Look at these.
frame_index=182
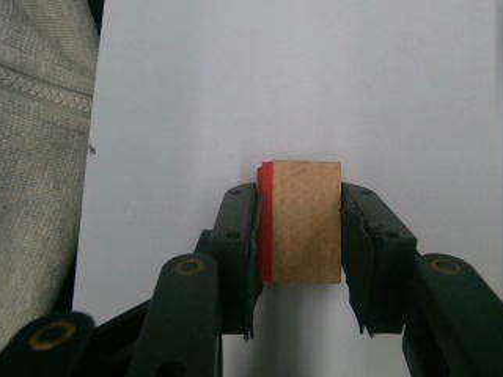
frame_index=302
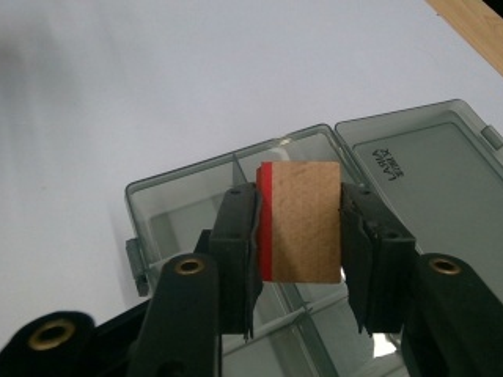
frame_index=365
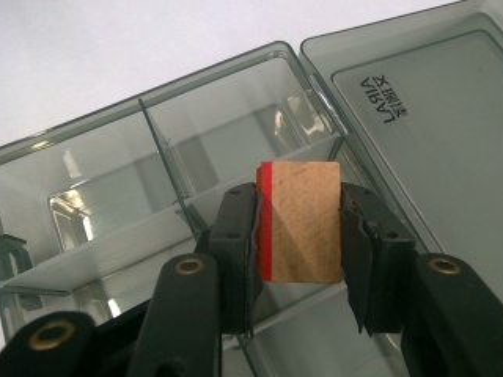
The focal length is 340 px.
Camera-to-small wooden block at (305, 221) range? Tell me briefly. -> Close to 9.0 cm.
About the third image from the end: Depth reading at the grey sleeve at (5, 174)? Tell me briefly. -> Roughly 14.8 cm from the viewpoint.
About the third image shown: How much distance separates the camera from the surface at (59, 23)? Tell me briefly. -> I'd estimate 20.2 cm.
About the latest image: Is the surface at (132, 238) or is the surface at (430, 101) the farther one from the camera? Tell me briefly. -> The surface at (430, 101), it's more distant.
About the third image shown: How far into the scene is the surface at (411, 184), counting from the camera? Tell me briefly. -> I'd estimate 15.2 cm.
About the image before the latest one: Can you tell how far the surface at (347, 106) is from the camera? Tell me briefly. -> That's 28.3 cm.
